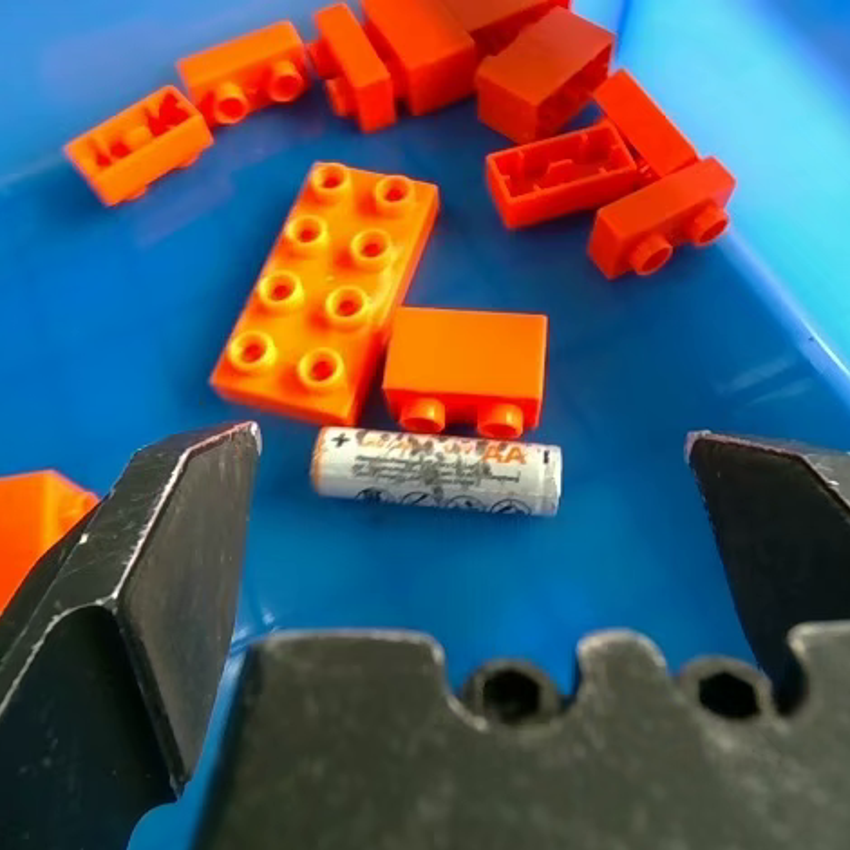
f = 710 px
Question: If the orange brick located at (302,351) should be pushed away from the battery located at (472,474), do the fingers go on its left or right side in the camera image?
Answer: Right.

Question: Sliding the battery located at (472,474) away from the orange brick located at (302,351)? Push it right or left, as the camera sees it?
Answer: Right.

